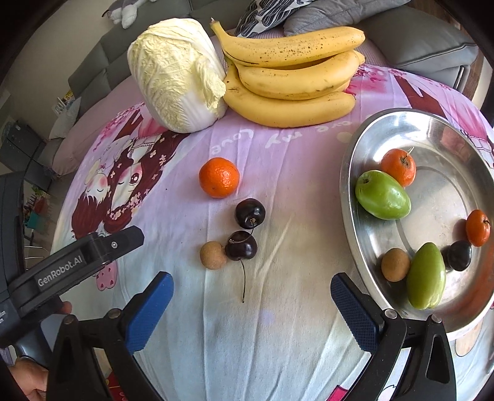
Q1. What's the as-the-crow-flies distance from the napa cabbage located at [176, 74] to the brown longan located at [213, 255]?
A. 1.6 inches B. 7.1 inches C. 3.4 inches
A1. B

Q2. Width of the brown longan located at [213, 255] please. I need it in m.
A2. 0.022 meters.

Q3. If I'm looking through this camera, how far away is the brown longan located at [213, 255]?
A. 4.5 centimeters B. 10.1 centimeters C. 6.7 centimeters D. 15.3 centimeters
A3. D

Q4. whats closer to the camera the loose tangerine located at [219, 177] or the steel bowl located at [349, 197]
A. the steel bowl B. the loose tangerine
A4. A

